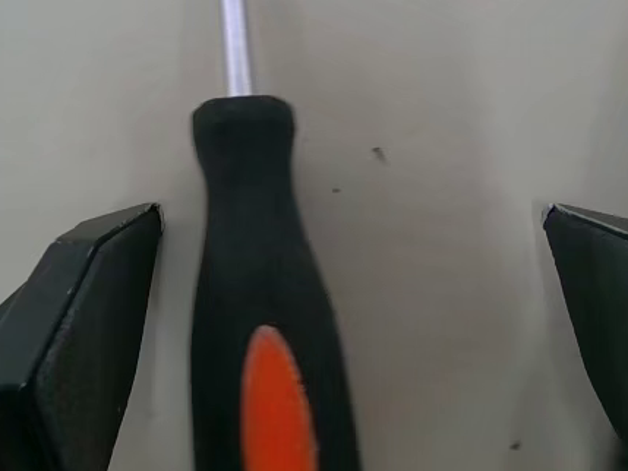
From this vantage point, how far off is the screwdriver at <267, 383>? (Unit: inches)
3.1 in.
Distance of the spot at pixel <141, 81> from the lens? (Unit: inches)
4.3 in.
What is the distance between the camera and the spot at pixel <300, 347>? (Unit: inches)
3.3 in.
